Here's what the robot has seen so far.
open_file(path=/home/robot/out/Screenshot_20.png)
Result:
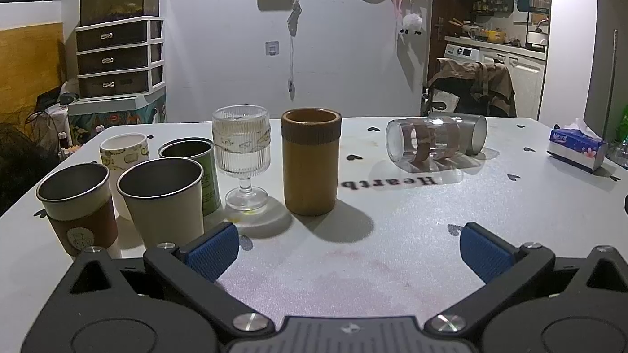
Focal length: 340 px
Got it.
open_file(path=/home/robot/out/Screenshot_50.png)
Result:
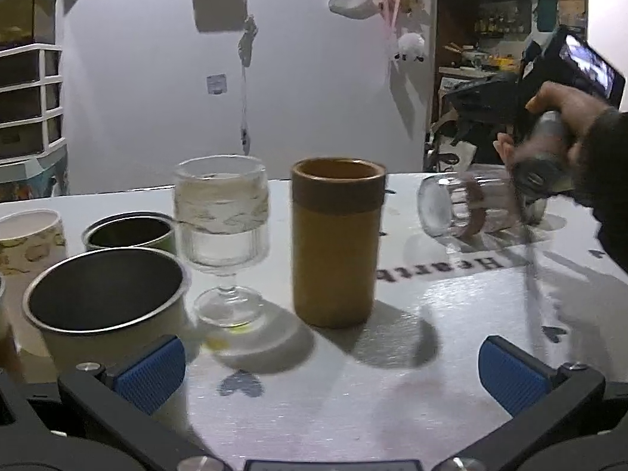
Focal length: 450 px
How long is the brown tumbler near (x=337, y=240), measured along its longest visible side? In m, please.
About 0.137 metres.
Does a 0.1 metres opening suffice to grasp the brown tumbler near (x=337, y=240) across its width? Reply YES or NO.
YES
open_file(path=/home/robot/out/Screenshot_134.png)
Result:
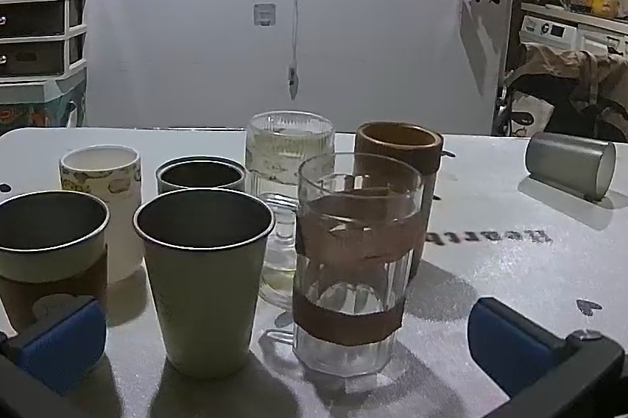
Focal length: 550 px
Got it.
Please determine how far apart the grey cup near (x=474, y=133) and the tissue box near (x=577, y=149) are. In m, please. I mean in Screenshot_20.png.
Roughly 0.230 metres in a straight line.
